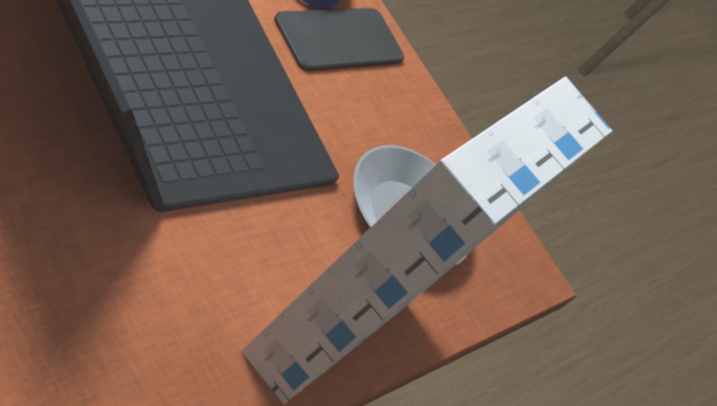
How much is the distance from the laptop at (199, 100) to the box at (426, 235)? -> 0.354 meters.
how far away is the laptop at (199, 100) from the camera in this shot -> 1.147 meters.
How much distance separates the camera from the surface at (515, 150)? -> 0.894 meters.
Pick the nearer of the box at (426, 235) and the phone at (338, 38). -> The box.
